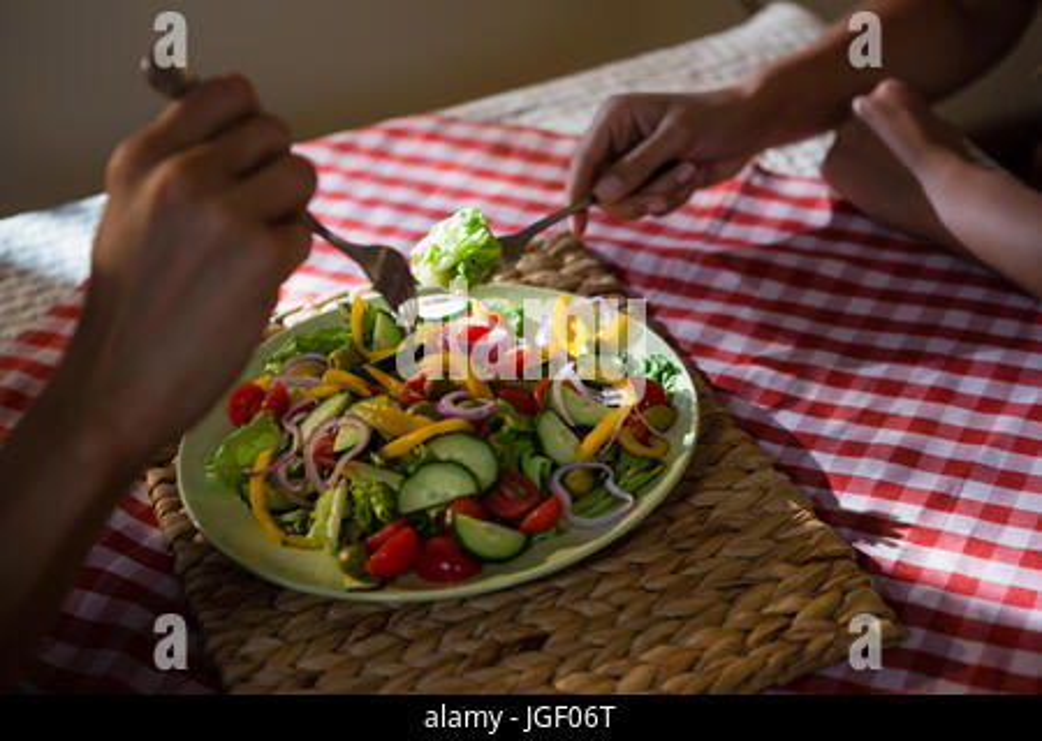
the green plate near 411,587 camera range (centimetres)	85
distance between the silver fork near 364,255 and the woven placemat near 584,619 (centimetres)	26
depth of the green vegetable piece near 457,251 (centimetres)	102
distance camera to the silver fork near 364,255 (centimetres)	98
